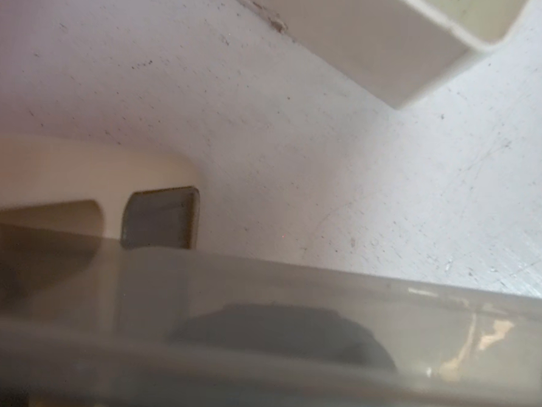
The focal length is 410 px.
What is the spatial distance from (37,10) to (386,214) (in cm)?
17.5

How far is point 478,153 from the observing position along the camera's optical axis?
6.62 inches

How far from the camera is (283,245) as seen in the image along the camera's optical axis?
179mm

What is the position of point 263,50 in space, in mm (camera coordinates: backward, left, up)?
(-174, 3, 60)

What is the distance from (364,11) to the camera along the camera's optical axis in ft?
0.330

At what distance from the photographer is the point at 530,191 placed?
0.548 feet

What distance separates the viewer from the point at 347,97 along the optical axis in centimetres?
17.2

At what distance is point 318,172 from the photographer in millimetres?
175

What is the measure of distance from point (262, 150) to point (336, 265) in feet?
0.185

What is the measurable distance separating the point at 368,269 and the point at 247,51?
0.101 metres

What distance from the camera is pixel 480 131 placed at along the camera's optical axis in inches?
6.59

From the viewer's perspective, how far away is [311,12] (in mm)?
127

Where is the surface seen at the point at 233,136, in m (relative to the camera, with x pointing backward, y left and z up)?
(-0.178, 0.016, 0.027)

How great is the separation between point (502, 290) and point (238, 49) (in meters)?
0.146

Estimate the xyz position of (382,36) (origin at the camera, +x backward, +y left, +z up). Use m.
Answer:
(-0.108, -0.029, 0.040)

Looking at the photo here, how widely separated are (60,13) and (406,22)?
15.8 centimetres

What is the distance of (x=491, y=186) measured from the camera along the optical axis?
6.63 inches

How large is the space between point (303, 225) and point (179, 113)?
0.071 meters
